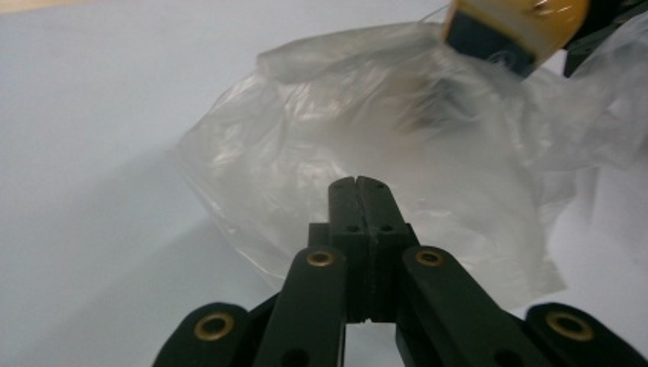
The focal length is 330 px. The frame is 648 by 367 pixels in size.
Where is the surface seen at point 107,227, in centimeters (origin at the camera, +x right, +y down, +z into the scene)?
(-11.4, 2.3, 17.4)

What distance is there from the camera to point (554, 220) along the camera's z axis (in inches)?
10.07

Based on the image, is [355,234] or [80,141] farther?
[80,141]

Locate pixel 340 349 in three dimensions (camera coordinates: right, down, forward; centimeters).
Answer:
(0.2, 2.6, 5.1)

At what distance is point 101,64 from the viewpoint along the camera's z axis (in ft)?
0.807

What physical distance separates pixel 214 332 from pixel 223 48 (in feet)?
0.944

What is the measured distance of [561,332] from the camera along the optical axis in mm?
54

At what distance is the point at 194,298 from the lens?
16.2 centimetres

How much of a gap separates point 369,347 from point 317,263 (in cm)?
11.9

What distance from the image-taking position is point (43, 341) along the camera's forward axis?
0.138 meters

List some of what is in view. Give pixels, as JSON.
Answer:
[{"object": "bag", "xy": [398, 130]}]

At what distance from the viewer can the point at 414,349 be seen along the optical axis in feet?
0.219

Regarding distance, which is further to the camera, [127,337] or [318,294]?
[127,337]

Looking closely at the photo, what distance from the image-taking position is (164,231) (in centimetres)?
17.9

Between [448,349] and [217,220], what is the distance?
0.155 meters

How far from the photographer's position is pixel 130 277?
0.161m

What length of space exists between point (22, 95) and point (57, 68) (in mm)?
34

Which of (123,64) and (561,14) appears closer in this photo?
(561,14)
